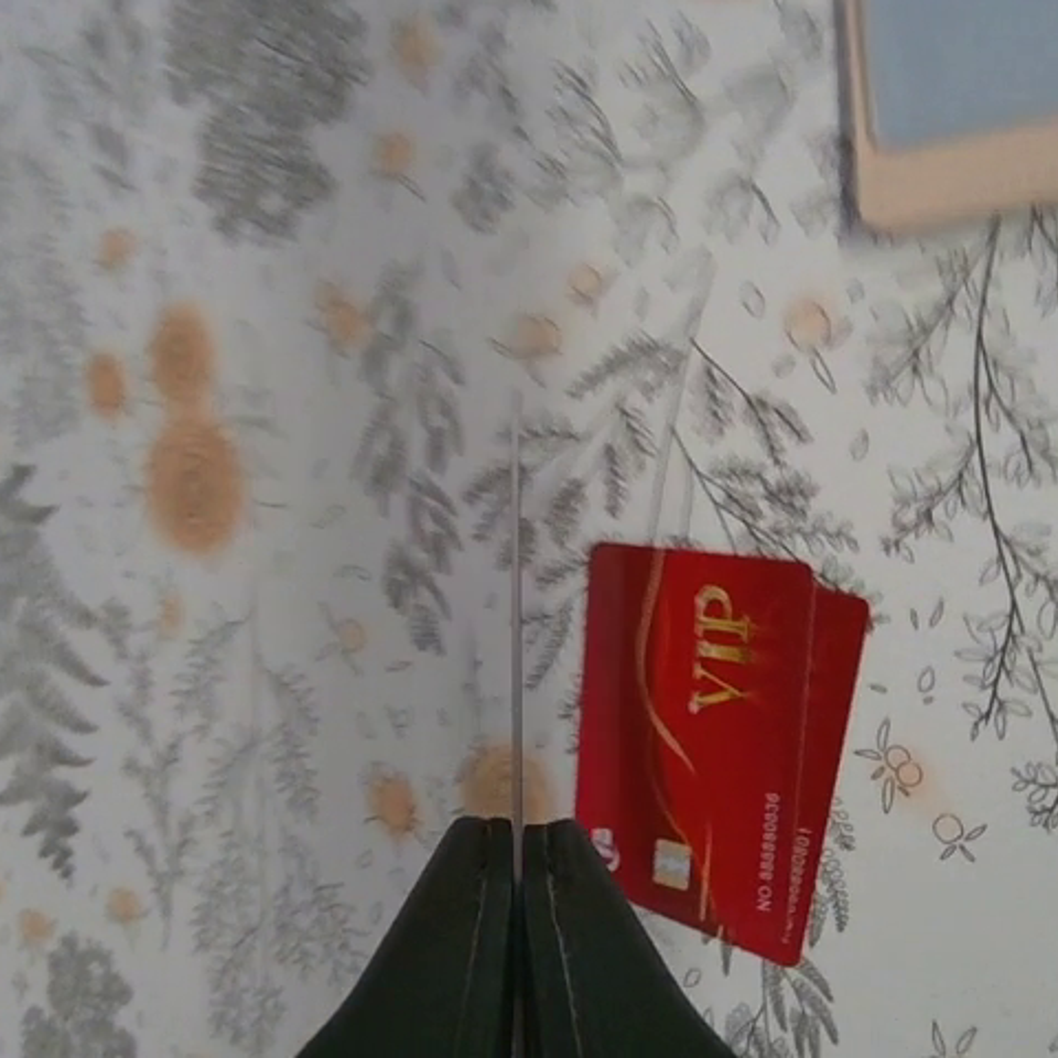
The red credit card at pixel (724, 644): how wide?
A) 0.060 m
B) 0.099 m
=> A
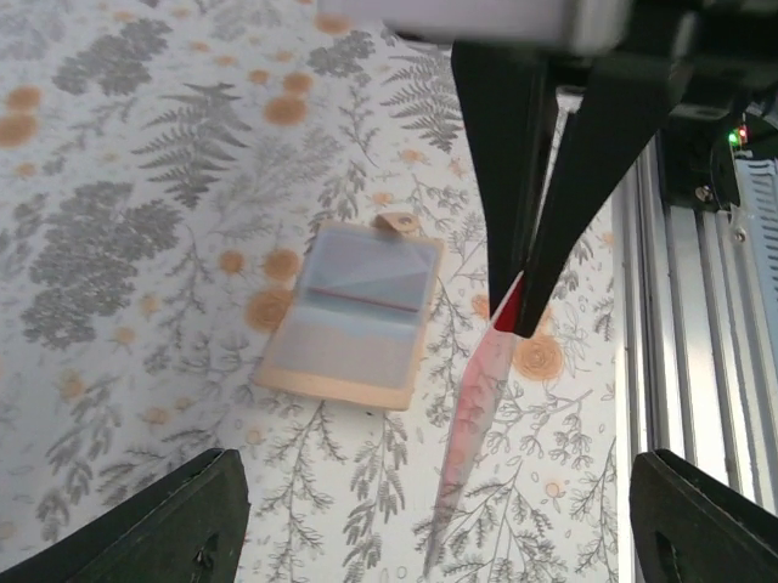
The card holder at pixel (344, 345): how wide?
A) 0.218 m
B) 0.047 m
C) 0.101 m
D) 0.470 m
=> C
